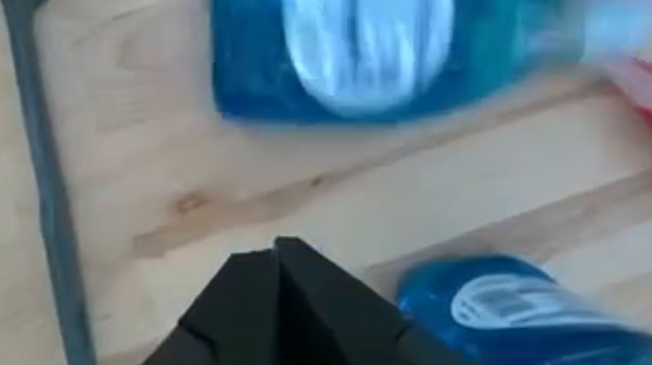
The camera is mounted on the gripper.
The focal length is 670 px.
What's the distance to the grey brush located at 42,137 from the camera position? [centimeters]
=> I'd say 27.1 cm.
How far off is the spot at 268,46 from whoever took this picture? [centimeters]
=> I'd estimate 25.7 cm.
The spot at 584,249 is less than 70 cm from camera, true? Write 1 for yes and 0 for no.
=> 1
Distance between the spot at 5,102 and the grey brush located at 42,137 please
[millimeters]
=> approx 23 mm
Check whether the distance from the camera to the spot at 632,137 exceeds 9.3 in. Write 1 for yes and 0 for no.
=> 1
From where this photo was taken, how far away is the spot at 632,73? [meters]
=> Somewhere near 0.332 m.
